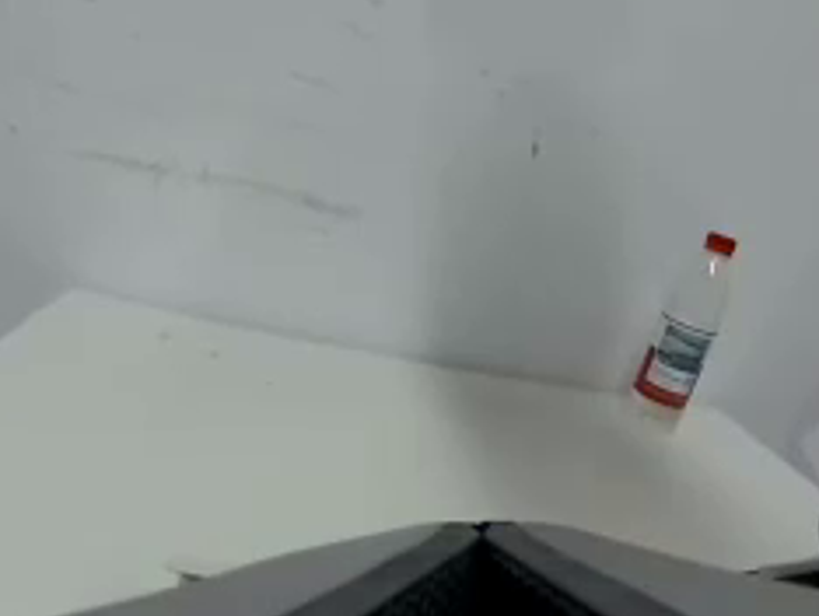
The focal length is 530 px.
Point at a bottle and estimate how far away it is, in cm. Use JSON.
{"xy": [691, 323], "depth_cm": 54.3}
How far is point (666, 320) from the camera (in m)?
0.562
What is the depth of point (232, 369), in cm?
44.2
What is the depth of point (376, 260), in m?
0.554
